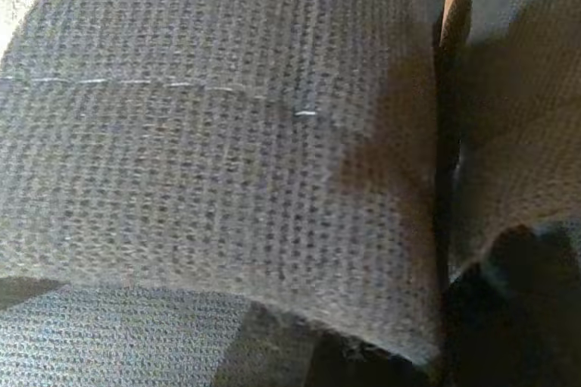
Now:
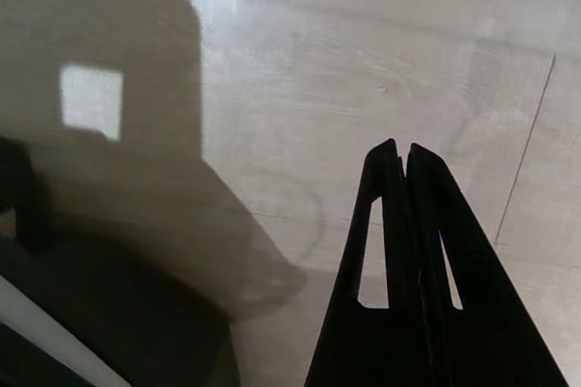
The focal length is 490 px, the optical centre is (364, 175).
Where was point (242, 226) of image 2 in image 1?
out of view
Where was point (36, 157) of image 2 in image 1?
out of view
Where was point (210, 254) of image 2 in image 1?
out of view
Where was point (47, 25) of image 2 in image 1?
out of view
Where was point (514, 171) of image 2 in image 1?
out of view
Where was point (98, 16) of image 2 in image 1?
out of view
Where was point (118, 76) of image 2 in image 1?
out of view
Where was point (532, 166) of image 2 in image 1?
out of view
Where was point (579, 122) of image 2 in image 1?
out of view
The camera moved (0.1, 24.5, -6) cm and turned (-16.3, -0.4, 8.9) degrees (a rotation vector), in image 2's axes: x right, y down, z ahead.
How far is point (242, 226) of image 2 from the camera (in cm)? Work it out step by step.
In image 1: out of view, so can't triangulate
Depth: about 47.0 cm
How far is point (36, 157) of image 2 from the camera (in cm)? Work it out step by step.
In image 1: out of view, so can't triangulate
Depth: about 44.7 cm
